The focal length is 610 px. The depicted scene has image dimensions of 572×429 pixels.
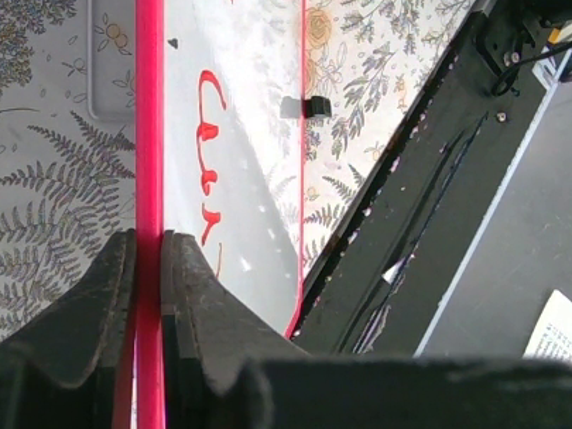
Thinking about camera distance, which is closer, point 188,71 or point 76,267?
point 188,71

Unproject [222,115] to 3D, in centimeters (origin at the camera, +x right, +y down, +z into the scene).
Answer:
(-2.3, -3.5, 21.0)

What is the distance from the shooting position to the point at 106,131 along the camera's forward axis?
0.366 m

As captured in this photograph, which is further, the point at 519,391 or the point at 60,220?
the point at 60,220

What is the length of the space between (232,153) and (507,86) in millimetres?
440

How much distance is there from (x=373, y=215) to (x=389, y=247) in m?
0.033

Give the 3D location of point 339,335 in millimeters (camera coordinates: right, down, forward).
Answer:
(39, 95, 504)

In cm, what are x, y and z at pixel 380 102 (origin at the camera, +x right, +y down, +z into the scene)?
(7.4, -9.2, 51.3)

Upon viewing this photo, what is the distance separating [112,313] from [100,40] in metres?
0.310

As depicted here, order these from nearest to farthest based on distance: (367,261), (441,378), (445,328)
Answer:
(441,378)
(367,261)
(445,328)

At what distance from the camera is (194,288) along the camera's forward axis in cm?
10.2

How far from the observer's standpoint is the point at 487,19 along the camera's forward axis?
0.577 meters

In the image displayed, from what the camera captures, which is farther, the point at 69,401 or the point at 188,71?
the point at 188,71

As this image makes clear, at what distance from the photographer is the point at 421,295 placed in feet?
1.828

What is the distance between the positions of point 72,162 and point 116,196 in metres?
0.036

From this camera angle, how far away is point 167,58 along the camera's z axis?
0.473 feet

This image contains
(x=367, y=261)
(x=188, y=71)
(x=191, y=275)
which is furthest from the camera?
(x=367, y=261)

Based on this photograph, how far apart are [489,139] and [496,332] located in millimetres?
181

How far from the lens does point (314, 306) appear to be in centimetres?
48.6

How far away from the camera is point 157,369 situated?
0.129 meters

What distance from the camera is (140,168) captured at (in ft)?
0.449

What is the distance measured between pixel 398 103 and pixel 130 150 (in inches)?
9.70

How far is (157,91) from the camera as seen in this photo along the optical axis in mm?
136
